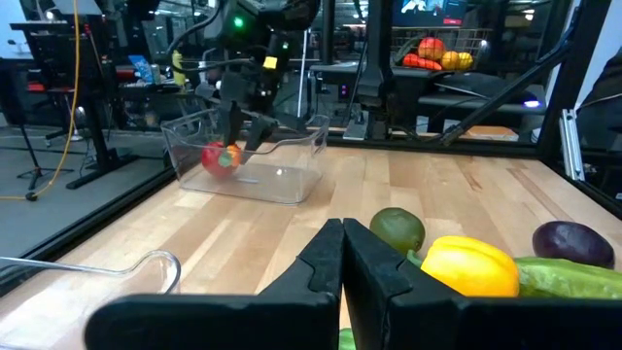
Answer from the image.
Along the horizontal axis, is the end effector left of the pepper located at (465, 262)? Write 1 for yes and 0 for no. 1
right or left: which way should the eggplant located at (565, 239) be moved, in this photo, to come into line with the gripper? left
gripper needs to avoid the green avocado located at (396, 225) — move left or right? left
Is the eggplant found to the left or right of the tomato located at (219, 160) in this wrist-cam image? right
Would the fingertips move past the pepper with the gripper advancing 7.6 inches? Write 1 for yes and 0 for no. 1
From the camera's point of view, does the eggplant need to move closer or farther to get to the tomato located at (219, 160)? farther
On screen, relative to the green avocado, is the tomato located at (219, 160) up or down? up
moving the gripper 20 inches forward: do the fingertips end up past the green avocado? Write 1 for yes and 0 for no. 1
